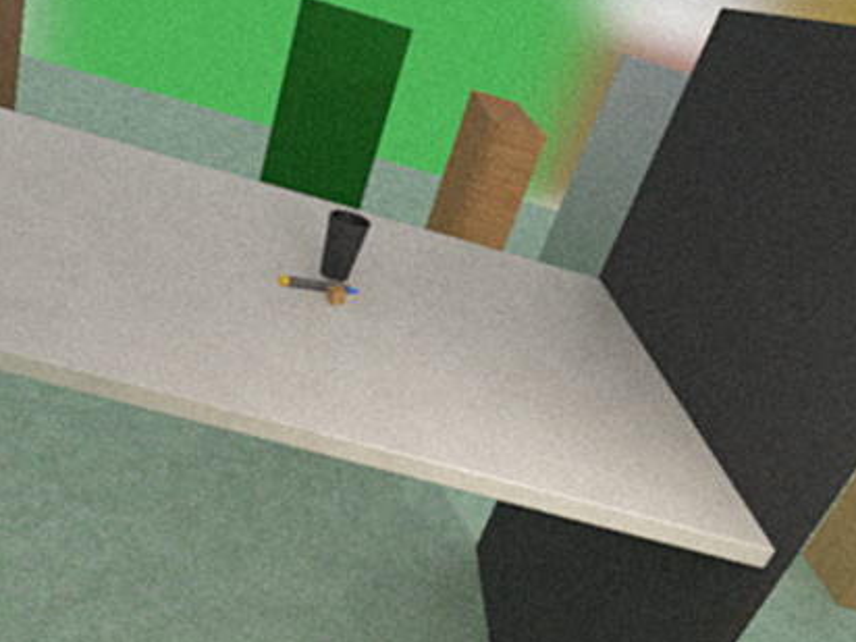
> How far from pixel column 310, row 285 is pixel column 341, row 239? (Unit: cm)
9.5
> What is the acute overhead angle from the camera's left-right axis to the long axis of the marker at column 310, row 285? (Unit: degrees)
19
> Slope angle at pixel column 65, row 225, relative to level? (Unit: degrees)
0
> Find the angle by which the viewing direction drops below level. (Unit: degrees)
24
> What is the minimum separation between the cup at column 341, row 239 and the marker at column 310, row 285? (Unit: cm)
3.6
